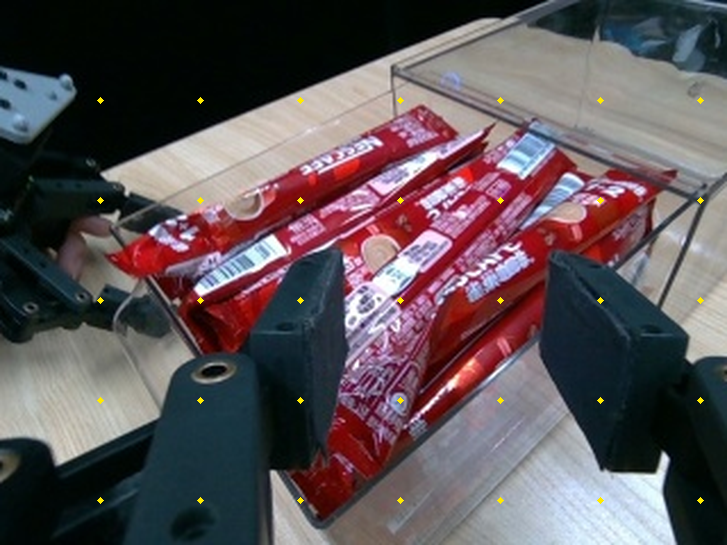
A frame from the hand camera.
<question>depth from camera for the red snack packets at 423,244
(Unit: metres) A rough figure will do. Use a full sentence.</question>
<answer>The red snack packets at 423,244 lie at roughly 0.15 meters from the camera.</answer>
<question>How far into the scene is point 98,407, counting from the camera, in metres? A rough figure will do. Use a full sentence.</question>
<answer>Point 98,407 is at a depth of 0.26 meters.</answer>
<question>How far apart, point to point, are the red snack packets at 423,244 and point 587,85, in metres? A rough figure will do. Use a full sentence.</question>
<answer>The distance separating the red snack packets at 423,244 and point 587,85 is roughly 0.29 meters.</answer>
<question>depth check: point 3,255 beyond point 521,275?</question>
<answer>yes</answer>
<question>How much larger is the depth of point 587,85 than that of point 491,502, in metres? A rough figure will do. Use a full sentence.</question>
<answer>Relative to the camera, point 587,85 is deeper than point 491,502 by 0.16 meters.</answer>
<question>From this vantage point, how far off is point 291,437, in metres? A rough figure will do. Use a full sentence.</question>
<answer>In camera coordinates, point 291,437 has a depth of 0.08 meters.</answer>
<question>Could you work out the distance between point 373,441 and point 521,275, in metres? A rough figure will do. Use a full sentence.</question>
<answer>Measured in 3D, the distance from point 373,441 to point 521,275 is 0.06 meters.</answer>
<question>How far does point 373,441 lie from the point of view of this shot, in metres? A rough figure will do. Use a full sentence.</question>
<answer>Point 373,441 has a depth from the camera of 0.11 meters.</answer>
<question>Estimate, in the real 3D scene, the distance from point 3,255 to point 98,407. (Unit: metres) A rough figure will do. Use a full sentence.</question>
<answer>distance from point 3,255 to point 98,407 is roughly 0.08 meters</answer>
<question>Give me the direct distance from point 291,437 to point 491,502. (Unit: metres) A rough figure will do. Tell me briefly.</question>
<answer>Straight-line distance, point 291,437 to point 491,502: 0.15 meters.</answer>
